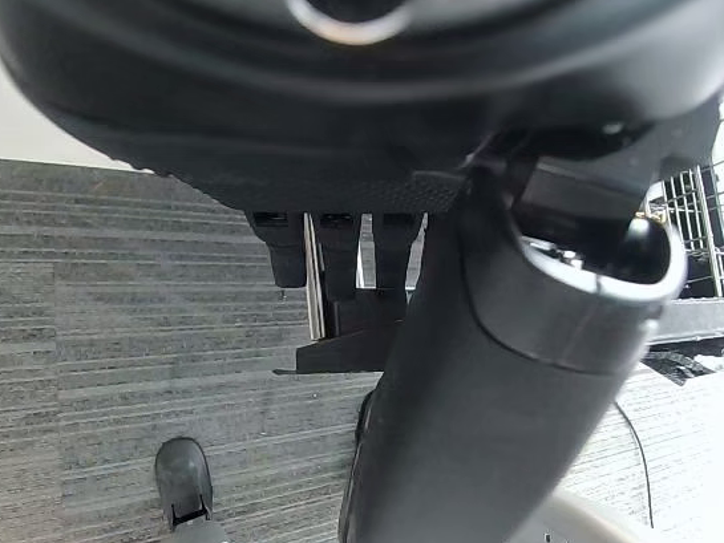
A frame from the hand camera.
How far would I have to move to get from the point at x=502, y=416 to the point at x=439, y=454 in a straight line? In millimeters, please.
approx. 15 mm
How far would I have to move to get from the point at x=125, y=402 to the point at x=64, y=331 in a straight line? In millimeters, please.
approx. 129 mm
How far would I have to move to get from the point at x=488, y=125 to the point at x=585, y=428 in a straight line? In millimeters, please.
approx. 46 mm
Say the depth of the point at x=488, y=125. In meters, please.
approx. 0.053 m
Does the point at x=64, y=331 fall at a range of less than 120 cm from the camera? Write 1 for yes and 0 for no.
1
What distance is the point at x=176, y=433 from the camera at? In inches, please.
approx. 23.4 in
